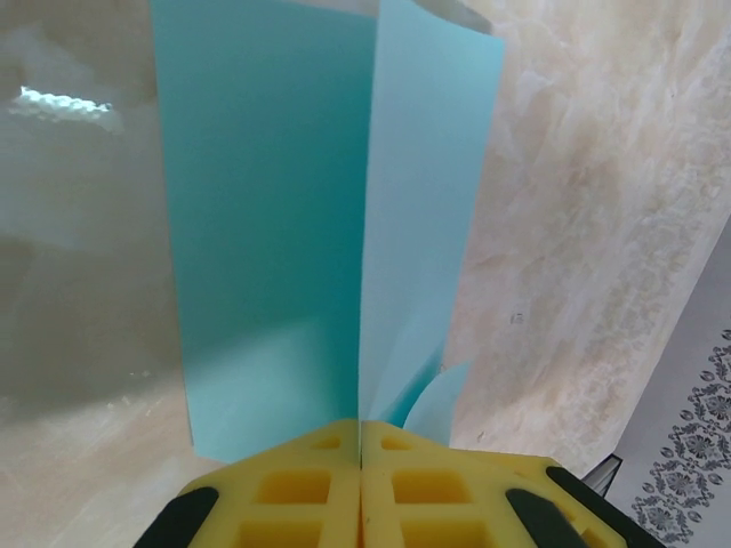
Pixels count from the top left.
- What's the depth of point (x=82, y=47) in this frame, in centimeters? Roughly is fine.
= 7
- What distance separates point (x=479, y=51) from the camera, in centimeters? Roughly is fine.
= 12
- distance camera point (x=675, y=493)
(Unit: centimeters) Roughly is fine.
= 61
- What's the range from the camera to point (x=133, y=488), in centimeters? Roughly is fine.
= 10
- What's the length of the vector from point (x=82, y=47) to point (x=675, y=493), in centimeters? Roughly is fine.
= 79
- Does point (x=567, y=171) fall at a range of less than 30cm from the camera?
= yes
